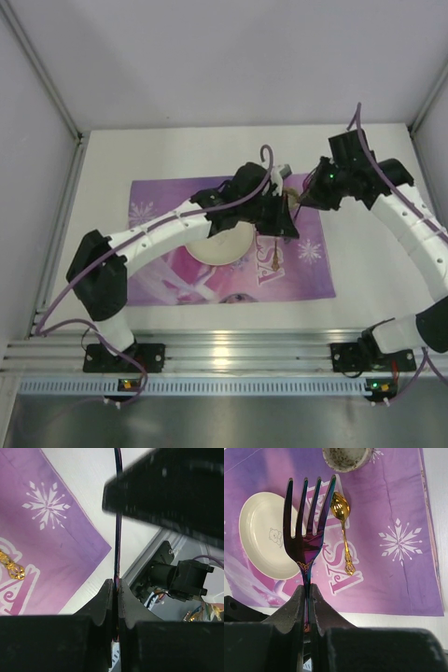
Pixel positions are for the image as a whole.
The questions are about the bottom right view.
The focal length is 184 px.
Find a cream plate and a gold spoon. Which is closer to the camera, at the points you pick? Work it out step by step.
Cream plate: pixel (268, 534), depth ≈ 43.5 cm
Gold spoon: pixel (342, 527), depth ≈ 34.0 cm
Depths: 34.0 < 43.5
Answer: gold spoon
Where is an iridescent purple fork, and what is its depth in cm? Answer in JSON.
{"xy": [308, 537], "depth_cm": 11.9}
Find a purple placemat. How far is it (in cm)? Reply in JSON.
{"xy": [396, 504], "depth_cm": 28.4}
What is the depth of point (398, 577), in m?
0.323
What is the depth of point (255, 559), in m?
0.468
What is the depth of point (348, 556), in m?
0.356
